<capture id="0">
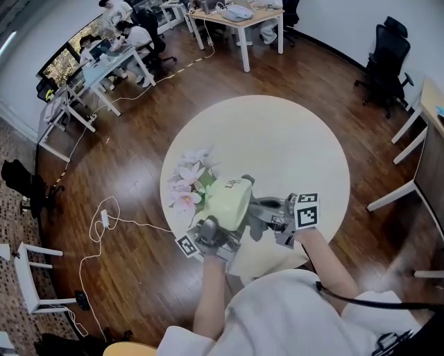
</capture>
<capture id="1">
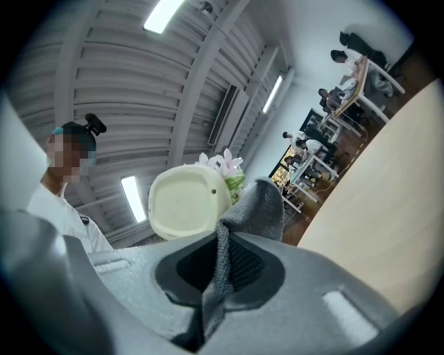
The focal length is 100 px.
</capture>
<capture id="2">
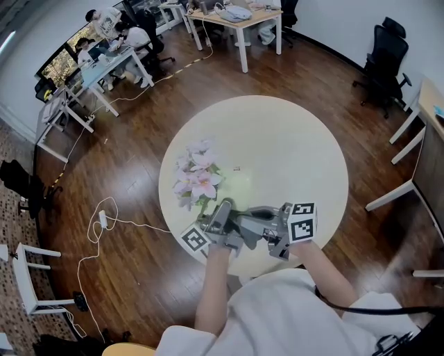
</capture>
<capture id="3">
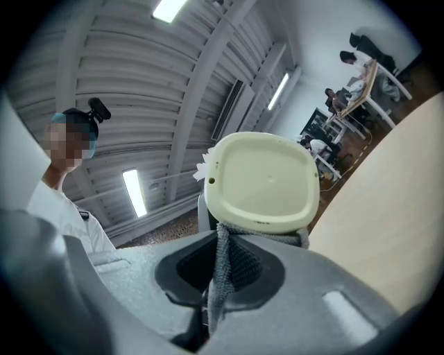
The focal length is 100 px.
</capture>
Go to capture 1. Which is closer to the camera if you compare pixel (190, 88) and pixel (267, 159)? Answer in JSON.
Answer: {"result": "pixel (190, 88)"}
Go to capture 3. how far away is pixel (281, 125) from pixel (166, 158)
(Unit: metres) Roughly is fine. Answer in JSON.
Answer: {"result_m": 4.2}
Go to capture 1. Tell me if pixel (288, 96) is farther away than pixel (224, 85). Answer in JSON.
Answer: {"result": true}
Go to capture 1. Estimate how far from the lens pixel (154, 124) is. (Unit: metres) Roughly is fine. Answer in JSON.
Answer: {"result_m": 1.5}
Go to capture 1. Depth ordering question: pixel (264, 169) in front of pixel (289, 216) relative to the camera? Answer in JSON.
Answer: {"result": false}
